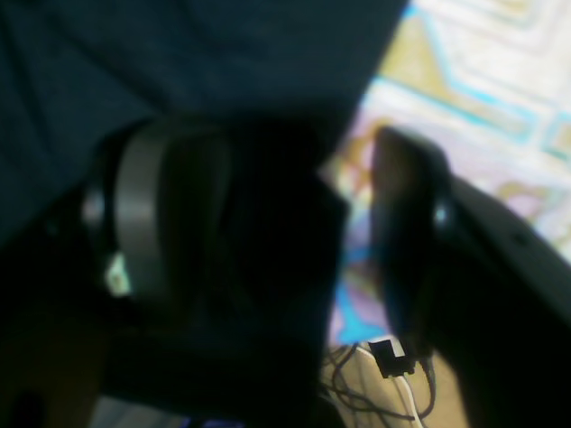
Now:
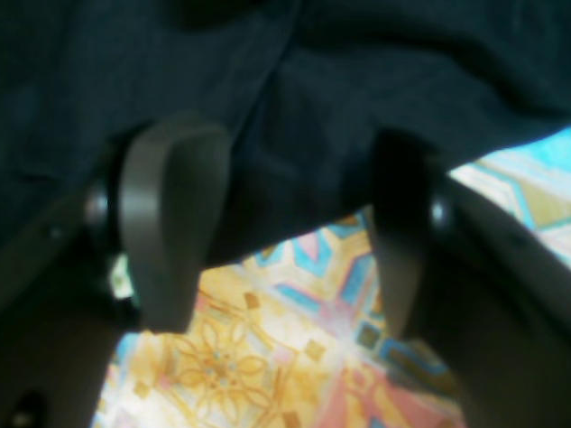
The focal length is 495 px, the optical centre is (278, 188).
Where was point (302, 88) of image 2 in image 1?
out of view
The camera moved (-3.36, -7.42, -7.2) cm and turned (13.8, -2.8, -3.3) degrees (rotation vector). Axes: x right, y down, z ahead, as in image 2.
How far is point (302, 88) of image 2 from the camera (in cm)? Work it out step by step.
Match in image 1: out of view, so can't triangulate
Estimated depth ≈ 17.6 cm
